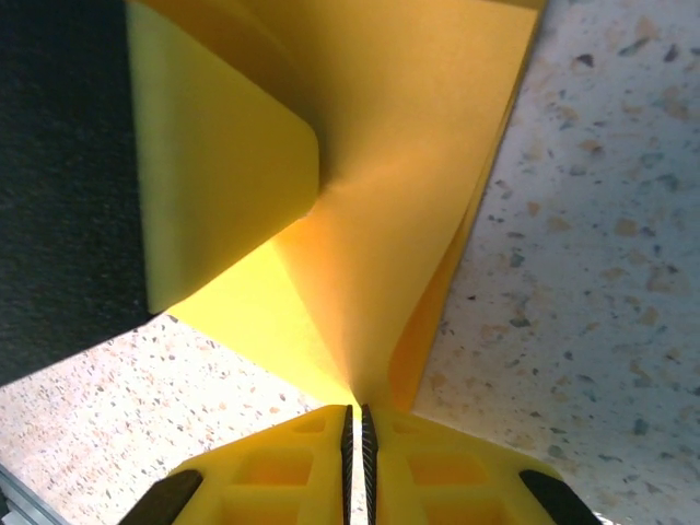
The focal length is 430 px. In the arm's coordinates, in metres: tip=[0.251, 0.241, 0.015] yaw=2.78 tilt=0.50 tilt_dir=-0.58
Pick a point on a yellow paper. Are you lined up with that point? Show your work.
Yellow paper: pixel (401, 84)
Going straight down, the gripper lands at: (373, 405)
Offset right in the picture ≈ 0.006 m
Offset up in the picture ≈ 0.069 m
Picture right, in the arm's axes = (cos(yaw), sin(yaw)) = (cos(2.78), sin(2.78)) = (-0.935, 0.354)
Picture up, in the arm's axes = (-sin(yaw), cos(yaw)) = (-0.354, -0.935)
Move = offset right · picture right + offset up · picture up = 0.006 · (-0.935, 0.354) + 0.069 · (-0.354, -0.935) = (-0.030, -0.062) m
Goal = tip + move = (0.251, 0.241) + (-0.030, -0.062) = (0.221, 0.179) m
Distance to move = √((-0.030)² + (-0.062)²) = 0.069 m
Lined up (within 0.02 m)? 0.069 ≥ 0.02, so no
